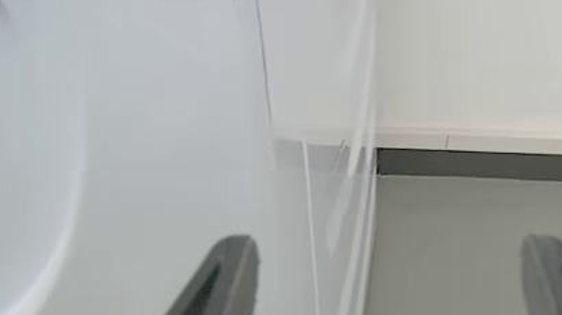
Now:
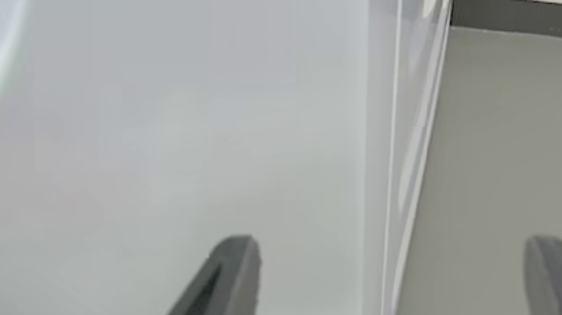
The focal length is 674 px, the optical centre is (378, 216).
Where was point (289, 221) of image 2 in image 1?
out of view
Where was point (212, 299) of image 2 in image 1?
on the gripper
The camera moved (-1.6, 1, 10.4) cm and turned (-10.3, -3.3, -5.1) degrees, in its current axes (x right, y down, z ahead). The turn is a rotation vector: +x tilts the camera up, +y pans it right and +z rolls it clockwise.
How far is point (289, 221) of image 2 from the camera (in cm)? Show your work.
In image 1: out of view, so can't triangulate
Depth ~ 23.2 cm
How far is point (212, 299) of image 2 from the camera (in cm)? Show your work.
In image 1: it moves with the camera, so can't triangulate
Depth ~ 9.5 cm
